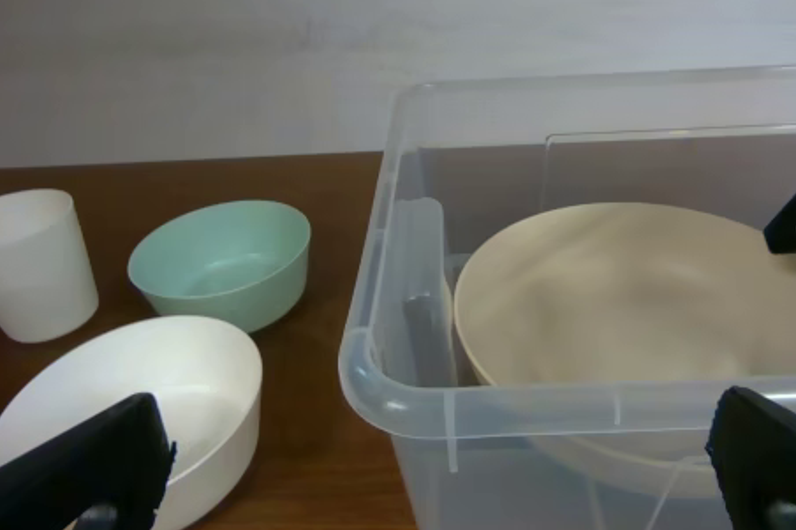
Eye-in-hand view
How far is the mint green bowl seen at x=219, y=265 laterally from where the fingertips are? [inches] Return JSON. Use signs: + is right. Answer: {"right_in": -6.8}
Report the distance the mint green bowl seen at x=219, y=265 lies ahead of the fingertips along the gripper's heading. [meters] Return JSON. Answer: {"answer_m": 0.301}
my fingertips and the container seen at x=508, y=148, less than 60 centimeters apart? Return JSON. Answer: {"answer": true}
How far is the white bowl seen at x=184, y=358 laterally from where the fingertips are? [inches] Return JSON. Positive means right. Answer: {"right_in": -5.7}
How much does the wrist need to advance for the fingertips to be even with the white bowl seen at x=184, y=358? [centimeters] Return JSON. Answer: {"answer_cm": 17.8}
